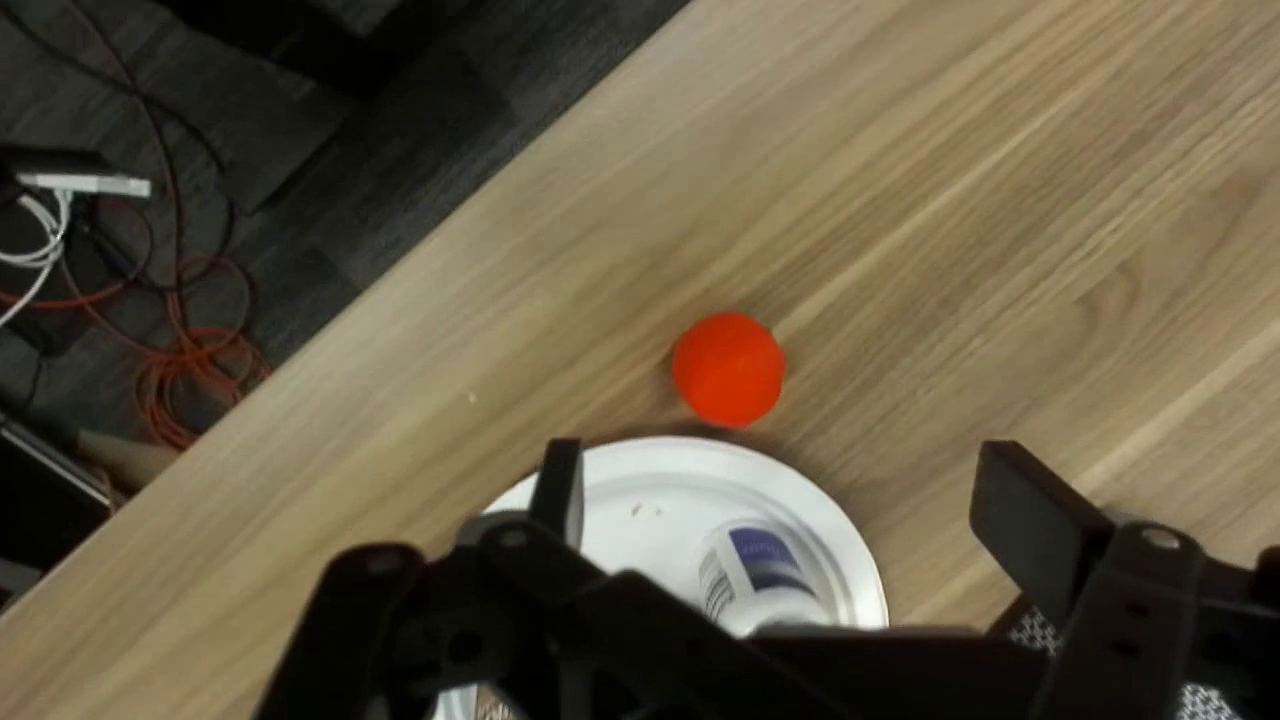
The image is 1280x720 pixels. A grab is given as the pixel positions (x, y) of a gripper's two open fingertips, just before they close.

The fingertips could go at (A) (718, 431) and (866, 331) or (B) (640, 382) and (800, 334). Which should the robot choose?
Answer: B

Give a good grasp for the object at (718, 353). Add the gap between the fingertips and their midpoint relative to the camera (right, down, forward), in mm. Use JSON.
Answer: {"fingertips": [[666, 414], [777, 307]], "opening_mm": 64, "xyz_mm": [32, -1, 304]}

